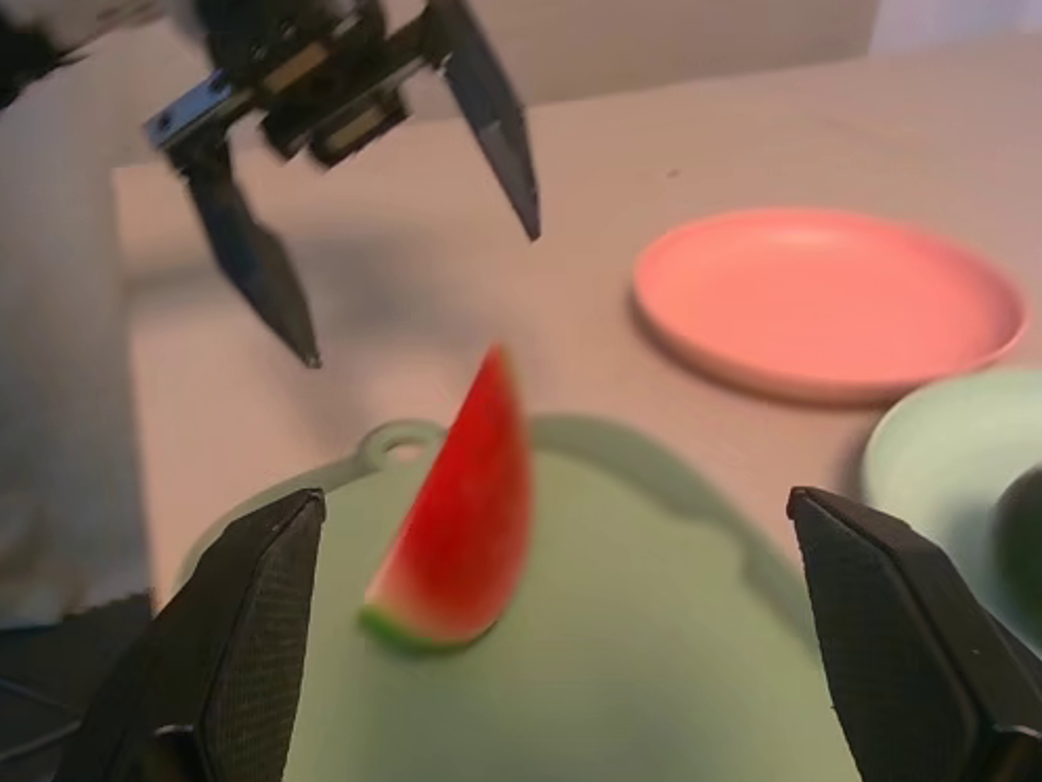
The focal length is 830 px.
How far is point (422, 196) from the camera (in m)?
0.585
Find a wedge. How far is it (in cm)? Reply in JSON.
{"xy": [458, 516], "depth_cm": 26.6}
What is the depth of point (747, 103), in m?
0.709
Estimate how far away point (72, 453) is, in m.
1.054
